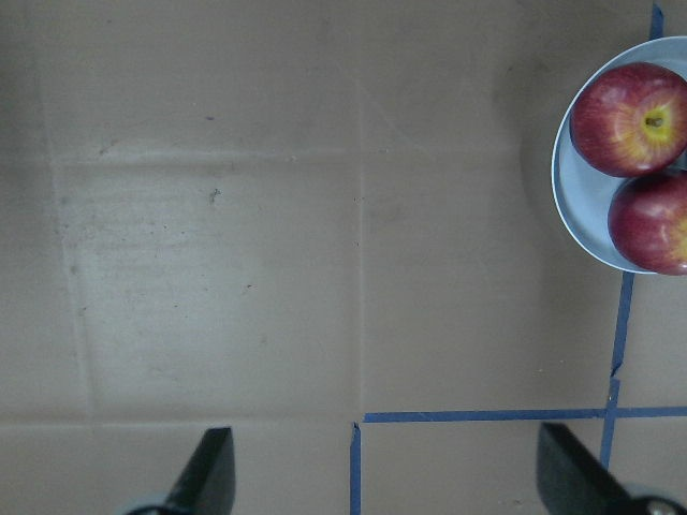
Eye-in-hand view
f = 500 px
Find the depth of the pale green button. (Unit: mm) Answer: Not in the image.
